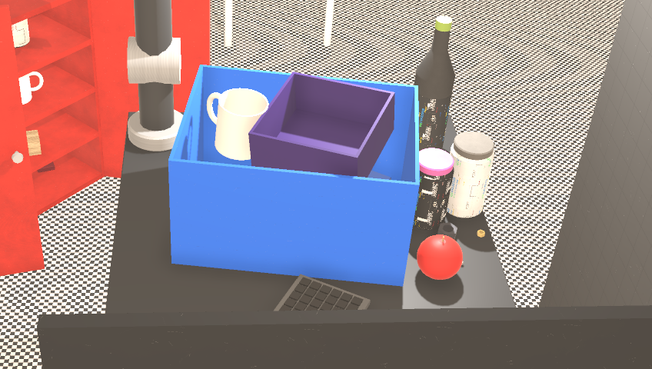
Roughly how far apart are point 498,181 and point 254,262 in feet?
5.443

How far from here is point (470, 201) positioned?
1827 millimetres

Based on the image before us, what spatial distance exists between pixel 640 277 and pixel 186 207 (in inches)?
36.11

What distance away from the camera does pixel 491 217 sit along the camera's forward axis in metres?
3.040

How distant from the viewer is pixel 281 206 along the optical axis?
1.609m

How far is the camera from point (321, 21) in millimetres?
3960

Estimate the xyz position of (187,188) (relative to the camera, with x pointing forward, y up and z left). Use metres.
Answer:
(1.600, -0.007, 0.225)

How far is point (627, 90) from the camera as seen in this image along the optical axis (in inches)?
78.90

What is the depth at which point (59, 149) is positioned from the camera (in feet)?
9.414

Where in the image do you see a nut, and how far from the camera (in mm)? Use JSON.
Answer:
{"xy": [447, 230], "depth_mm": 1819}

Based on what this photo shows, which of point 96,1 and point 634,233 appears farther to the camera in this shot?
point 96,1

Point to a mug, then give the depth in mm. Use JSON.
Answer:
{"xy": [234, 124], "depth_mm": 1657}

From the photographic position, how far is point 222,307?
1.627m

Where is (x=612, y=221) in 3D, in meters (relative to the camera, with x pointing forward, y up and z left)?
(2.081, -0.077, -0.603)

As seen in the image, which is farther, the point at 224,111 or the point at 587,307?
the point at 224,111

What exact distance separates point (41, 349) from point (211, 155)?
0.907 meters

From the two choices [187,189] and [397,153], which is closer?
[187,189]

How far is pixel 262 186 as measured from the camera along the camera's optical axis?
62.46 inches

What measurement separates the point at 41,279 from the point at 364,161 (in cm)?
139.5
